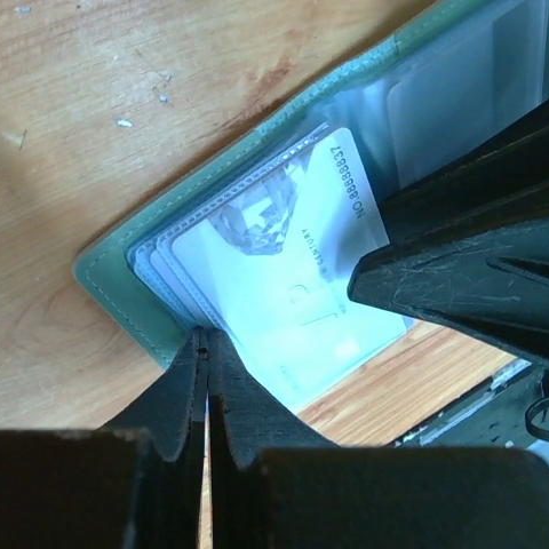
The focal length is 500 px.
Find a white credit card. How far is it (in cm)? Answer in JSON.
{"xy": [262, 254], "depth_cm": 13.7}
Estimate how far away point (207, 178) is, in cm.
12.7
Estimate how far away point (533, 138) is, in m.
0.126
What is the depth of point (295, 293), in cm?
14.7
